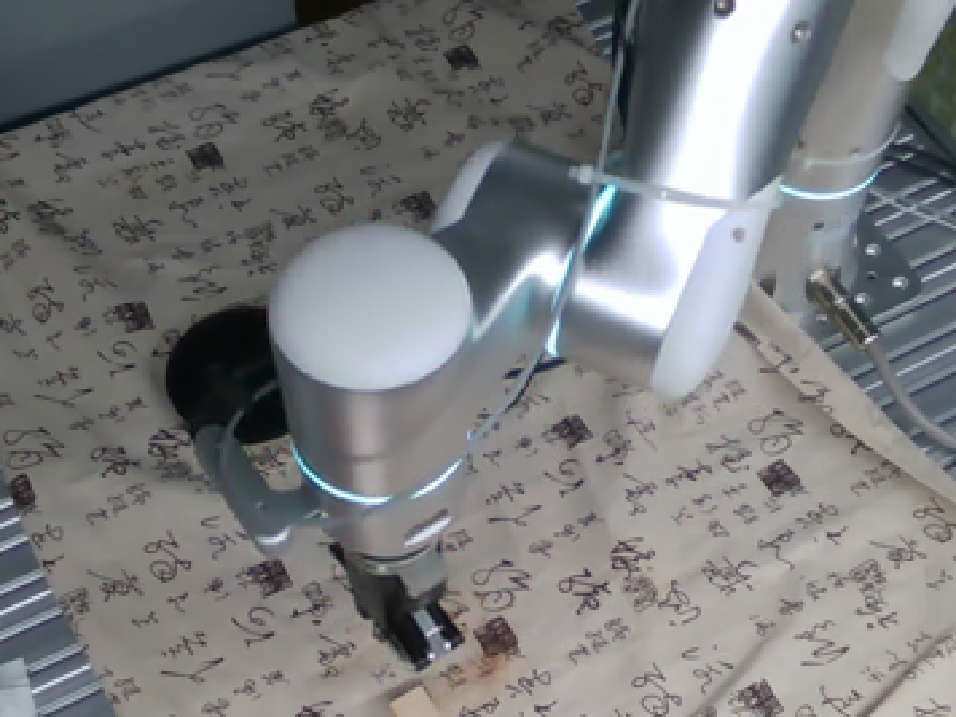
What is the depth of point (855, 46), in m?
0.940
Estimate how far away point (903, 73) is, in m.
0.963
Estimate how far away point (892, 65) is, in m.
0.947
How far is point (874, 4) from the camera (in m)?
0.895
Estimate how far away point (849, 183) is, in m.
1.070
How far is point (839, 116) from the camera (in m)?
0.997
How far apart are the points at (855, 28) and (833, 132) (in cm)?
10.3
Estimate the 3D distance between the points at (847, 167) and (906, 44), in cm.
14.2
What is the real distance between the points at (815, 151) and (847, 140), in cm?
2.8
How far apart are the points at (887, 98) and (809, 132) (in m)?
0.066
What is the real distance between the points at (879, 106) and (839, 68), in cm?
5.2
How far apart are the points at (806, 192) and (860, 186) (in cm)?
5.0
